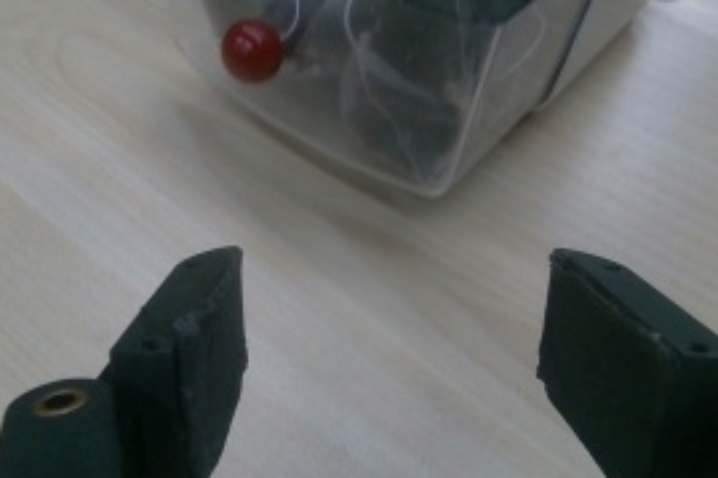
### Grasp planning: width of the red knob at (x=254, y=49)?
0.017 metres

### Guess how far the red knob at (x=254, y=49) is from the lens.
0.156 metres

